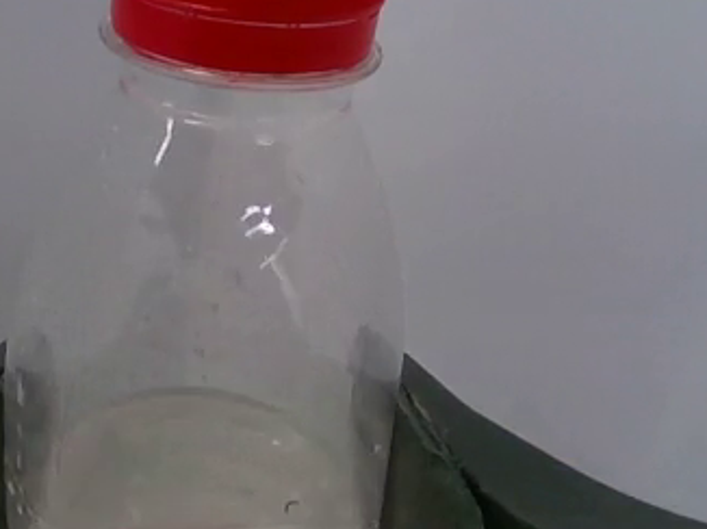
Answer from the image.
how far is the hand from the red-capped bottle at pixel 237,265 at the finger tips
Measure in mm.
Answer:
59mm
